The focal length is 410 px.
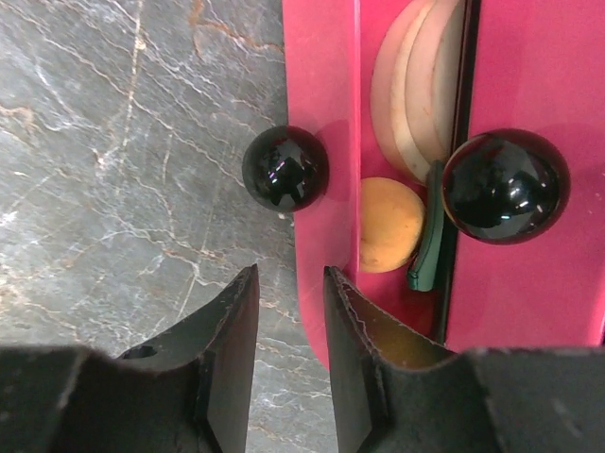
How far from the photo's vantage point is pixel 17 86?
0.13 meters

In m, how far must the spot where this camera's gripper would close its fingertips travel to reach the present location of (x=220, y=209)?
0.05

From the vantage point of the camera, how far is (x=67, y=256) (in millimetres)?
154

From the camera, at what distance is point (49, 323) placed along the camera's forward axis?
15.8 cm

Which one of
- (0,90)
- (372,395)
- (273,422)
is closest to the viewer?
(372,395)

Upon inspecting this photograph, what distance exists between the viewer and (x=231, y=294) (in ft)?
0.36

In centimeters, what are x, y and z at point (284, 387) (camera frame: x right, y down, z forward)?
(-1.0, 8.6, 21.8)

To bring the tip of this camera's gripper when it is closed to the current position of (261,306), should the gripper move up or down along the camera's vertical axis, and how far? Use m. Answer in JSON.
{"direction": "down", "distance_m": 0.021}

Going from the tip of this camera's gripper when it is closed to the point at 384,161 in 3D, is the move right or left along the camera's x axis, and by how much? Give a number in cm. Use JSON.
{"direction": "right", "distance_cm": 3.8}

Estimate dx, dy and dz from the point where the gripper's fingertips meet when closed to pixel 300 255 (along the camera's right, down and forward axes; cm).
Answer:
(0.3, -0.5, 2.5)

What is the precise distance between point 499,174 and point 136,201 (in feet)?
0.42

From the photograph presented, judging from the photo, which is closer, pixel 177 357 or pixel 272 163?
pixel 177 357

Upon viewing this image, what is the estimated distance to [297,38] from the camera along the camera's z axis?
0.485 feet

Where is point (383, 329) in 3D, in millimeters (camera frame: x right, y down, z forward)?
(17, 22, 87)

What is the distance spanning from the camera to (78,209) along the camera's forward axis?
0.496ft

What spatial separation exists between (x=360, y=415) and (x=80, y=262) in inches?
5.11

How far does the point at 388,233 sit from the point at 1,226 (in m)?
0.14

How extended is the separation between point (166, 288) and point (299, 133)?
0.09m

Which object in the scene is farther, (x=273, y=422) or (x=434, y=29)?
(x=273, y=422)

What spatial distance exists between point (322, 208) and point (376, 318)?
66mm

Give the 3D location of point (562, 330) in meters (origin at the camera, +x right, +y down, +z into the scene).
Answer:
(0.072, 0.029, 0.113)

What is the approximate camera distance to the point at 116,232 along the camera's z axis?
15.9 cm

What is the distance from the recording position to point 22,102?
0.13 metres

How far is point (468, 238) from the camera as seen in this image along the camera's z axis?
13.6 cm

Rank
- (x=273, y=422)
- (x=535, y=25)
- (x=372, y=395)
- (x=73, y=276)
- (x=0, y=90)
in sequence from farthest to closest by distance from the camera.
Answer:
(x=273, y=422) → (x=73, y=276) → (x=0, y=90) → (x=535, y=25) → (x=372, y=395)

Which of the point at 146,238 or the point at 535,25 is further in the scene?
the point at 146,238
